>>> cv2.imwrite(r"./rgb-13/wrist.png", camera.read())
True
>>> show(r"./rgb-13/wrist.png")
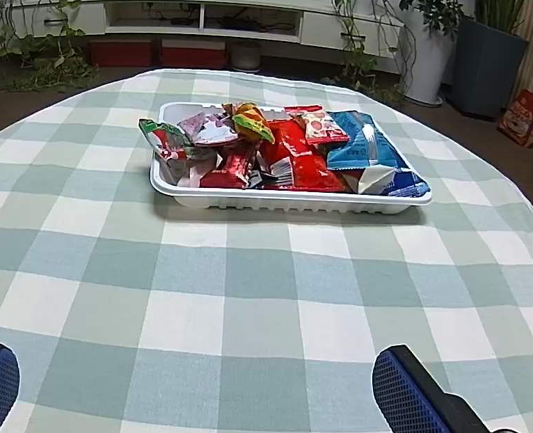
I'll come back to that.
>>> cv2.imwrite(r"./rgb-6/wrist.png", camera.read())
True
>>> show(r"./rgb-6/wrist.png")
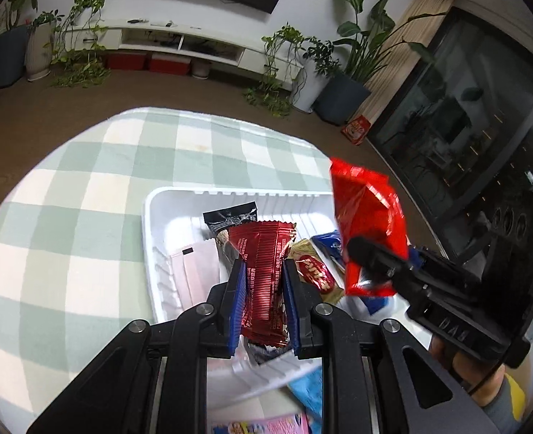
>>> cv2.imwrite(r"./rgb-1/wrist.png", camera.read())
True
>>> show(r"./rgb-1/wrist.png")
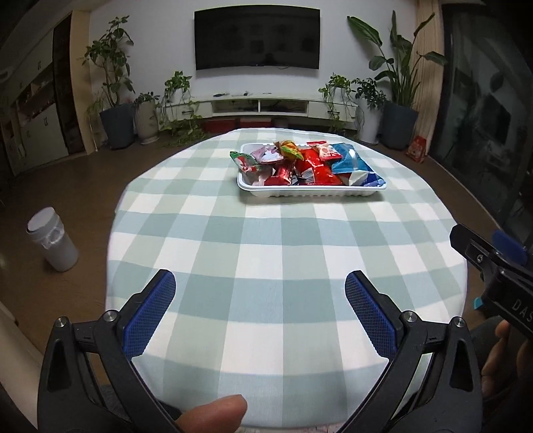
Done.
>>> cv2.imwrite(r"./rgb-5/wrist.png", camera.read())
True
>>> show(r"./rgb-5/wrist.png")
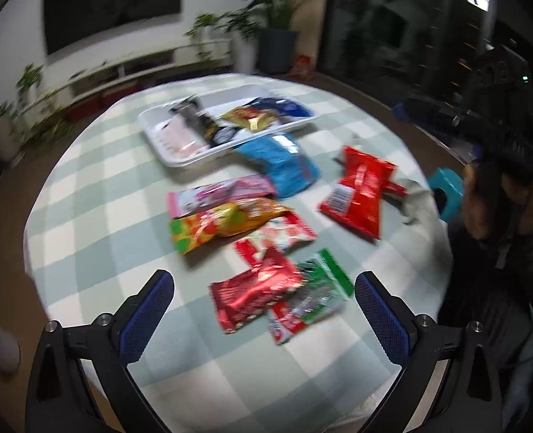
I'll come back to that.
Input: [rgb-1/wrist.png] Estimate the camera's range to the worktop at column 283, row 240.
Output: 0.27 meters.
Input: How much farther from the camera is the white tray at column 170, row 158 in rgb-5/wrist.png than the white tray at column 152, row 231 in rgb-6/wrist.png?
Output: 0.07 meters.
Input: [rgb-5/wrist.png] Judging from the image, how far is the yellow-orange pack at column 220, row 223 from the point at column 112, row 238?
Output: 0.13 meters.
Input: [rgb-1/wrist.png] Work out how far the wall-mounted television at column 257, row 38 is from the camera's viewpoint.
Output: 1.60 meters.
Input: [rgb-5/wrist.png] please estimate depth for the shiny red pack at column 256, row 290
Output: 0.18 meters.
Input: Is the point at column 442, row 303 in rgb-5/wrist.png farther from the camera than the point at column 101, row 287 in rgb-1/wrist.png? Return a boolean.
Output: False
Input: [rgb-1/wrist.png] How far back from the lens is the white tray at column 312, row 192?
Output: 0.34 meters.
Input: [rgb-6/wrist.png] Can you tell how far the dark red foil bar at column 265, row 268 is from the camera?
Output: 0.12 meters.
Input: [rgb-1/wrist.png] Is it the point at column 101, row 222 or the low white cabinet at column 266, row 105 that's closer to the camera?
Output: The point at column 101, row 222.
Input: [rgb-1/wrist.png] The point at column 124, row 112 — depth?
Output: 1.75 meters.
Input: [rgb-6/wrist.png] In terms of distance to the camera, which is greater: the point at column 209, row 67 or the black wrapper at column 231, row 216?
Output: The point at column 209, row 67.
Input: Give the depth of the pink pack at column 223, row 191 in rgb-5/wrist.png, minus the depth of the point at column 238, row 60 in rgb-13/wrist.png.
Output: -1.96 meters.
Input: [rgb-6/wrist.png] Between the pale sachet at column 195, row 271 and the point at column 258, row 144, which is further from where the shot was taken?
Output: The point at column 258, row 144.
